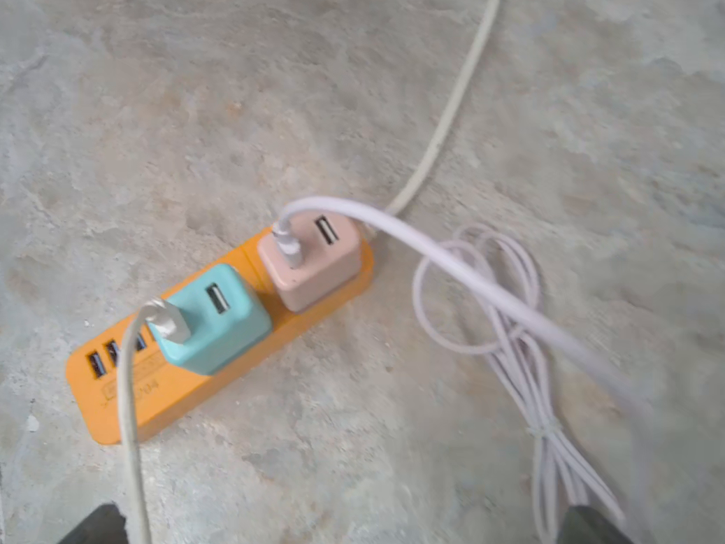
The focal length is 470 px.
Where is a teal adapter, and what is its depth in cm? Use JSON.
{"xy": [210, 319], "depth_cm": 20.0}
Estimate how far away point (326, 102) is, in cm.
31.6
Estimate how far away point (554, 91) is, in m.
0.313
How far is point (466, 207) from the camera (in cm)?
28.8
